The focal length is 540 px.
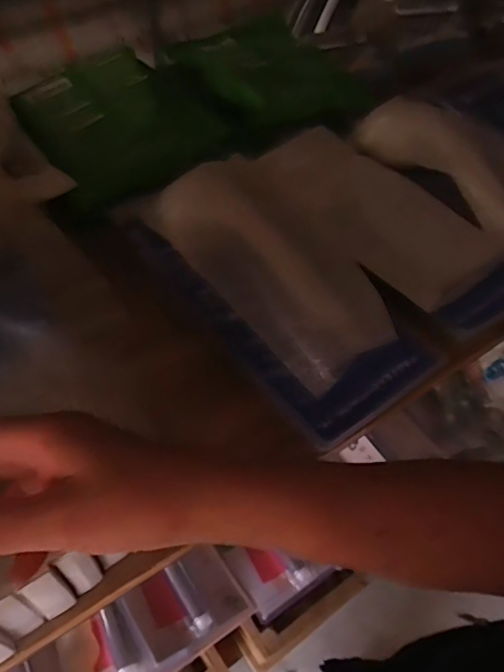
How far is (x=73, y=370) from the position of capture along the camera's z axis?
1.077 feet

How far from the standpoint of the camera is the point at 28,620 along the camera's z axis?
340 millimetres

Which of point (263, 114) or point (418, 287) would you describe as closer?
point (418, 287)

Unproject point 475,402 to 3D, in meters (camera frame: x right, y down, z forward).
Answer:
(0.396, 0.119, 0.959)

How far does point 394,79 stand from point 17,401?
30.03 inches

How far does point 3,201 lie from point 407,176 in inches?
14.92

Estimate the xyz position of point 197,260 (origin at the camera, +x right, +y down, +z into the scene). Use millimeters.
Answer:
(-47, -65, 466)

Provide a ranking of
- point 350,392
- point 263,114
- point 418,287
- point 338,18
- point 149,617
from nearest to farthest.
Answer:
1. point 350,392
2. point 418,287
3. point 263,114
4. point 149,617
5. point 338,18

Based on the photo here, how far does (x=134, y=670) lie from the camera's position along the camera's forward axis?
2.379 ft

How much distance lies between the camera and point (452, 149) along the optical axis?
1.743 feet

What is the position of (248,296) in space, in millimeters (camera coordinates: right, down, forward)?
(-3, -32, 440)

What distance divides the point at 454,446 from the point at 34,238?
84.8 centimetres

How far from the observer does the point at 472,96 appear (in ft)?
2.378

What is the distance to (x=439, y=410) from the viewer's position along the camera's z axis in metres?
0.985

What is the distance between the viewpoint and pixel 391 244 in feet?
1.582

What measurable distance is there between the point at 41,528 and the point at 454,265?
0.398 m

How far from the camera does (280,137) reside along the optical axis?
0.624 meters

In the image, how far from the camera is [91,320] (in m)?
0.335

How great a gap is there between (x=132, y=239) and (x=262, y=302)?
0.158 meters

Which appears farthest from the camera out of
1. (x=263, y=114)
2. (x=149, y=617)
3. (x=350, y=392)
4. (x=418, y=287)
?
(x=149, y=617)

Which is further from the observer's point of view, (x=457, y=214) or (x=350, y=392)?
(x=457, y=214)

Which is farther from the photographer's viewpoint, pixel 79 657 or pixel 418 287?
pixel 79 657

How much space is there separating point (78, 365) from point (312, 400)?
175mm
